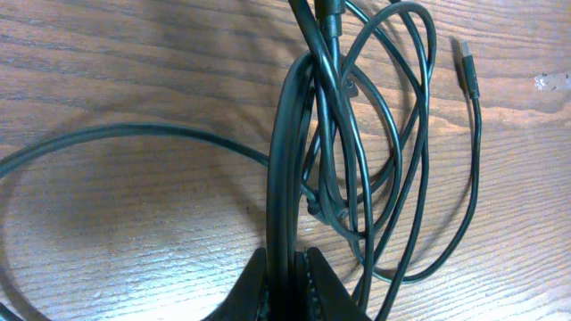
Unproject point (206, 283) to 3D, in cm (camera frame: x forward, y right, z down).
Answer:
(14.6, -4.1, 6.2)

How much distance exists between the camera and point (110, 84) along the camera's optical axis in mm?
136

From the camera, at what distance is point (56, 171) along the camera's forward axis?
0.126 m

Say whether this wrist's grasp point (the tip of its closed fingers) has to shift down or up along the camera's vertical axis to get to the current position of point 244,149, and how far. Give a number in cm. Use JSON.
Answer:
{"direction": "up", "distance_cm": 4.0}

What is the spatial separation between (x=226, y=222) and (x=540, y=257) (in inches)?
11.19

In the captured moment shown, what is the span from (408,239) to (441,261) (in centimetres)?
3.3

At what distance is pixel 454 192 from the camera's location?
0.726 feet

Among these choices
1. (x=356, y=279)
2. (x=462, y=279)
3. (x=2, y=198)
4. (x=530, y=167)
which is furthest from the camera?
(x=530, y=167)

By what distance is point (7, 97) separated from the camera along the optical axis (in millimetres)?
121

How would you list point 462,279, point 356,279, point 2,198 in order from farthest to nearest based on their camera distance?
point 462,279 → point 356,279 → point 2,198

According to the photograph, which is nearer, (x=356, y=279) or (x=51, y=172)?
(x=51, y=172)

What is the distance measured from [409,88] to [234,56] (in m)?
0.129

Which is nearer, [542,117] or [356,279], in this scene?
[356,279]

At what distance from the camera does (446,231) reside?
8.45 inches

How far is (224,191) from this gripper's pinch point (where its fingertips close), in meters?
0.069

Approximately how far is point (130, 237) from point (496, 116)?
28.9cm

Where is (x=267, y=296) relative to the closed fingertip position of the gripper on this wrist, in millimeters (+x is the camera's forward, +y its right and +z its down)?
(-19, -4, 2)

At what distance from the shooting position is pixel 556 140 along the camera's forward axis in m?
0.283

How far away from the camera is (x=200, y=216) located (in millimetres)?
148

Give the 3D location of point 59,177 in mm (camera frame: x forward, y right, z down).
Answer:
(126, -100, 7)

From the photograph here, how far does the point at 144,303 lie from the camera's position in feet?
0.442

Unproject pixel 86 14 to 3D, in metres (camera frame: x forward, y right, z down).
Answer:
(0.135, -0.095, -0.069)

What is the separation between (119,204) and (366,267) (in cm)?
13.8

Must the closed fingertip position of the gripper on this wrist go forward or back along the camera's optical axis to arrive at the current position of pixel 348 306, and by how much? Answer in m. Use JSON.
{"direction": "back", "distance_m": 0.038}

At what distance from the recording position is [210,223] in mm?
149

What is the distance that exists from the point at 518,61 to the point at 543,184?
11.8 centimetres

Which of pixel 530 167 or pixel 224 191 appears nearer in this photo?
pixel 224 191
